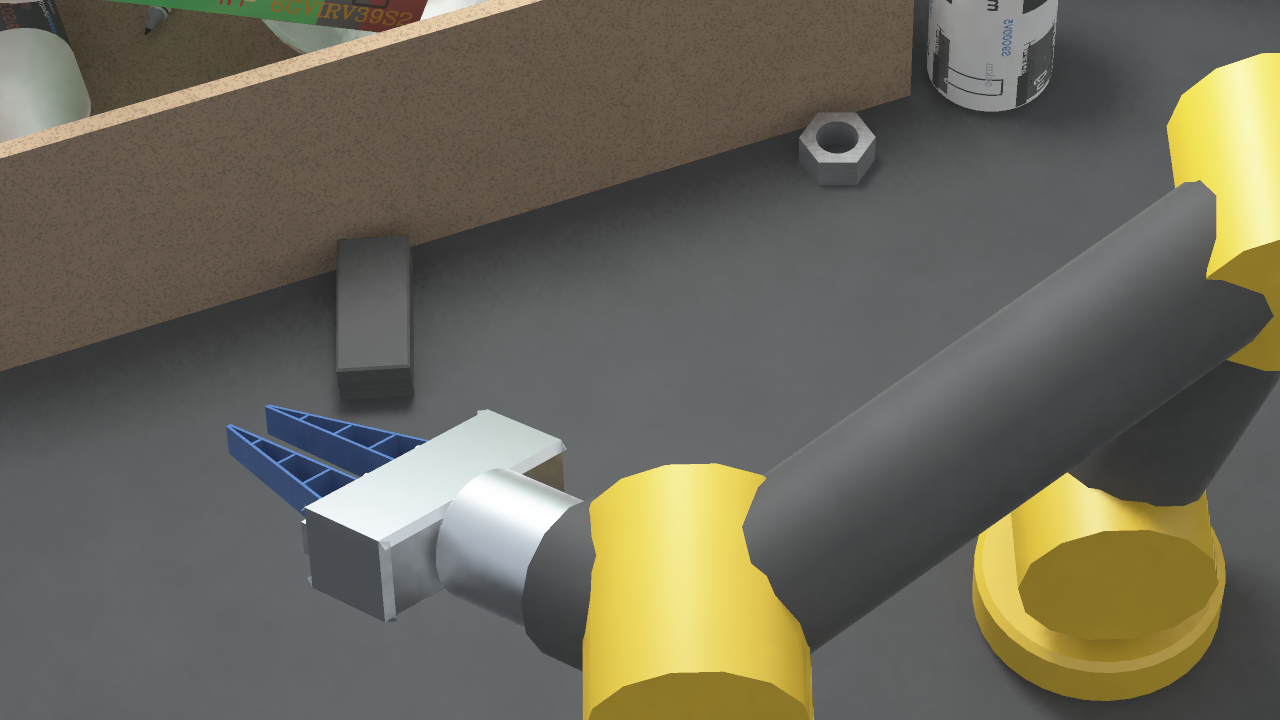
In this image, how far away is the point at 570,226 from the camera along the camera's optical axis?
6.576ft

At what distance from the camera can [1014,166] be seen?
202.0 cm

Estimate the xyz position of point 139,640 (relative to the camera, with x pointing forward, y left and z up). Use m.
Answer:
(1.841, 0.266, -0.149)

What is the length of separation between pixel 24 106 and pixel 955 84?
21.26 inches

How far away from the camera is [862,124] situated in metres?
2.017

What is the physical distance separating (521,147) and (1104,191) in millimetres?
340

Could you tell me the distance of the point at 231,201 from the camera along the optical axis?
1.916m

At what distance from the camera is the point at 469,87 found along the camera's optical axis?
1.914 meters

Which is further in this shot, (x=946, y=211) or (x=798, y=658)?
(x=946, y=211)

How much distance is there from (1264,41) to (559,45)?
448 mm

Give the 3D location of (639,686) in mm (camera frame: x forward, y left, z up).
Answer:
(1462, 0, -138)

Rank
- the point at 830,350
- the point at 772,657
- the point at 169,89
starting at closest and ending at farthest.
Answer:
the point at 772,657, the point at 830,350, the point at 169,89

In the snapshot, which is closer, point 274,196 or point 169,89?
point 274,196

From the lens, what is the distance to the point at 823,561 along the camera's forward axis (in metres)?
1.498

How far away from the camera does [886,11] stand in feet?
6.531

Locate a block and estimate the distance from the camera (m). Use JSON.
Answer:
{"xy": [374, 318], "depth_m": 1.931}

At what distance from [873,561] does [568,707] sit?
1.128 ft

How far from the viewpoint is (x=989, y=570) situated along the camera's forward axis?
1.806m
